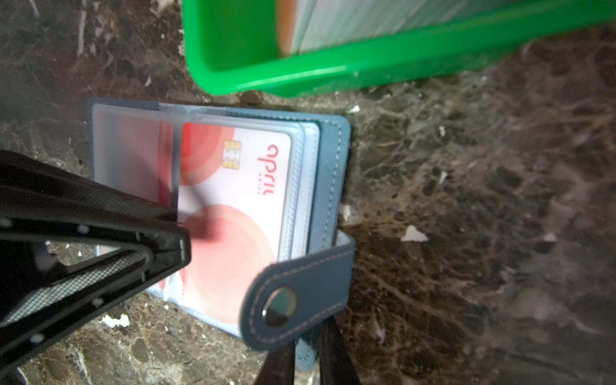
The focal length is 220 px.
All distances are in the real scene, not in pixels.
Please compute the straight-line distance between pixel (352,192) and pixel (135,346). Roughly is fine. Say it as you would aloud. Eighteen centimetres.
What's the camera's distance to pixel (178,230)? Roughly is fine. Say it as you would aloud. Ten centimetres.
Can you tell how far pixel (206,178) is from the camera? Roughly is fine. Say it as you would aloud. Ten centimetres.
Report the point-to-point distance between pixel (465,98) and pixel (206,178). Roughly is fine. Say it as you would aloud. Eleven centimetres.
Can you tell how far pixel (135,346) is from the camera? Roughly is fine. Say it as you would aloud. Fifteen centimetres.
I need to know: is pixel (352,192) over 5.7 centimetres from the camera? Yes.
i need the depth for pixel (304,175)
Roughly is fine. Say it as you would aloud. Nine centimetres.
